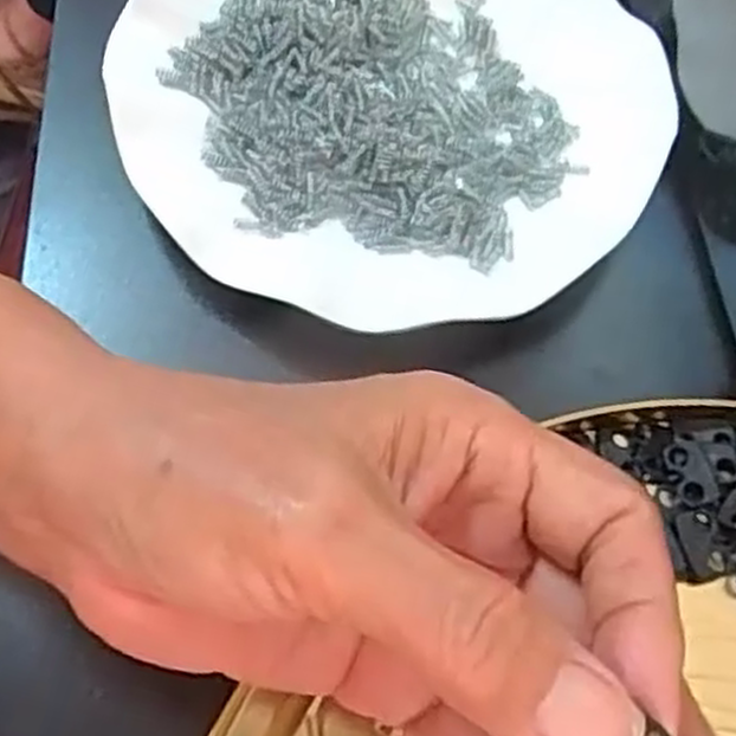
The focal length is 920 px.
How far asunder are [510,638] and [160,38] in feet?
0.760

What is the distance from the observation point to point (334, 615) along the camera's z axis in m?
0.171

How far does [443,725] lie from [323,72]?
0.201 m

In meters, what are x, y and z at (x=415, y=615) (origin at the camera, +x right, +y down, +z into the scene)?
(0.008, 0.040, 0.166)

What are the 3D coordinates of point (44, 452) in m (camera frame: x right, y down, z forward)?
(-0.067, 0.016, 0.195)

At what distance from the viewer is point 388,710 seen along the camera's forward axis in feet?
0.716

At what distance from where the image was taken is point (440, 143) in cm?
30.6

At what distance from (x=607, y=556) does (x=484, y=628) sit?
3.5 cm

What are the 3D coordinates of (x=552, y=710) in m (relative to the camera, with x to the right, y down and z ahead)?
(0.031, 0.055, 0.170)

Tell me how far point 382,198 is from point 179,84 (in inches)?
3.22

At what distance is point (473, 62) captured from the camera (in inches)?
12.95

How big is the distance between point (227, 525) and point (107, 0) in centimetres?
25.0

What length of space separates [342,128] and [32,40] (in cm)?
86.3

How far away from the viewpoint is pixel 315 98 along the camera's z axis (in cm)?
30.5

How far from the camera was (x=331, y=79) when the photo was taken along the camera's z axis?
30.4 centimetres

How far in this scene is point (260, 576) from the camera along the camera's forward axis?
6.75 inches

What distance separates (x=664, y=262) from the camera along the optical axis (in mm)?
315

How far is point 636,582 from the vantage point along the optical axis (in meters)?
0.185
